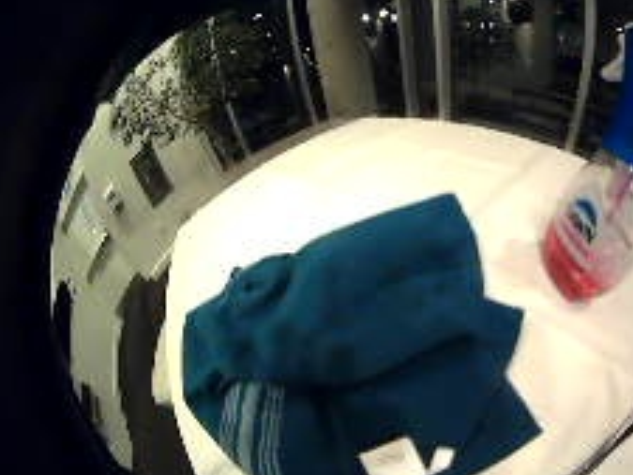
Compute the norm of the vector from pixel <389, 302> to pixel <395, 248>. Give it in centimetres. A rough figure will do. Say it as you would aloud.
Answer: six centimetres
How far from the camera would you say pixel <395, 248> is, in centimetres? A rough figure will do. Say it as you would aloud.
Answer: twenty-two centimetres
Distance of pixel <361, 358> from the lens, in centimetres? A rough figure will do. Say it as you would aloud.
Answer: seventeen centimetres
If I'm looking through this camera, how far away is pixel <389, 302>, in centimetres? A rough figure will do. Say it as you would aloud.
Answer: twenty centimetres
